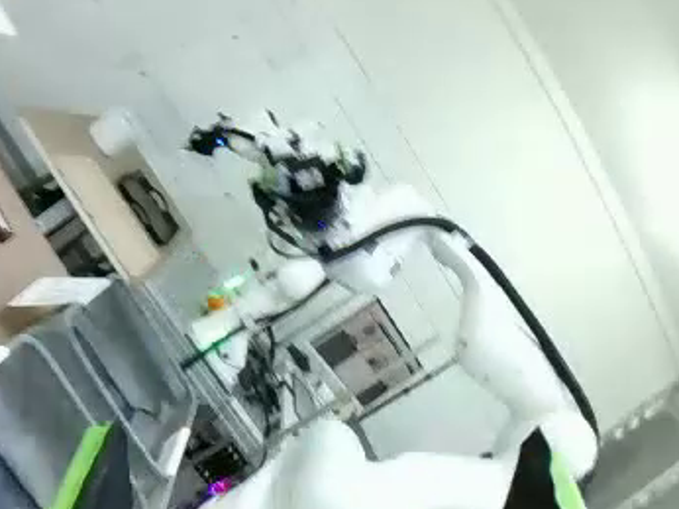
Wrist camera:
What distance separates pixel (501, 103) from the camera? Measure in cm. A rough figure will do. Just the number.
358
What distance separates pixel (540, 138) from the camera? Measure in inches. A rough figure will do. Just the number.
142
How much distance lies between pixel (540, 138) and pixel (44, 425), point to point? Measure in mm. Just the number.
3316
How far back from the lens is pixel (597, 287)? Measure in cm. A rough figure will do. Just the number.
374
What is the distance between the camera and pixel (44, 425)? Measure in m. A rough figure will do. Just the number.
0.69
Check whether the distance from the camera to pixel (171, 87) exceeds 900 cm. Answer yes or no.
No.
